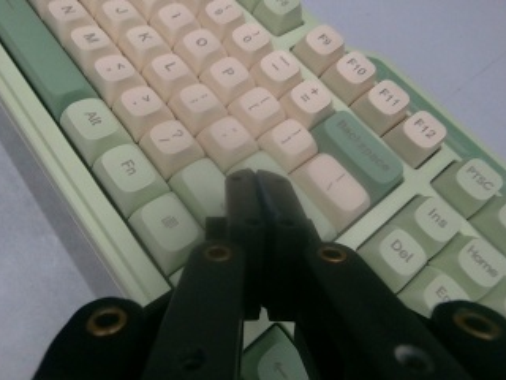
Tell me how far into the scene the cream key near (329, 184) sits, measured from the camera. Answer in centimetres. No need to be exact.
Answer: 12 centimetres
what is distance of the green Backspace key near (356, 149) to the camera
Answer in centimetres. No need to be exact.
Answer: 13 centimetres
